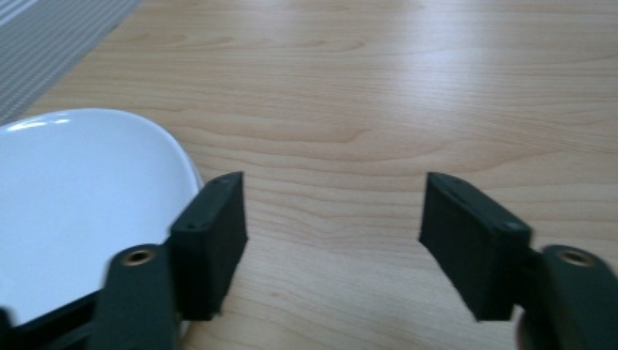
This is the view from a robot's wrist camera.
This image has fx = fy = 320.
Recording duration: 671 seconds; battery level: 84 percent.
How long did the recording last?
The recording lasted 671 seconds.
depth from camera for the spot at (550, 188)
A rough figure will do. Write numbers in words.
Sixteen centimetres.
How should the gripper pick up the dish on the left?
Grip it gently by the rim.
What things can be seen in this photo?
A white plate, black gripper fingers, a light wood-grain surface and a grey striped item in the corner are in view.
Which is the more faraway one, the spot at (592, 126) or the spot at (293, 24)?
The spot at (293, 24).
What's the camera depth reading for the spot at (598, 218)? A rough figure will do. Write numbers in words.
Fifteen centimetres.
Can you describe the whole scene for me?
Two black gripper fingers reach in from the bottom over a light wood-grain surface. A smooth white plate sits on the left, partly cut off by the frame and partly hidden by a finger. A grey striped item is at the top left, and the rest of the surface looks clear.
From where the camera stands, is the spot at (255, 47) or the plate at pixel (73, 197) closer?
The plate at pixel (73, 197).
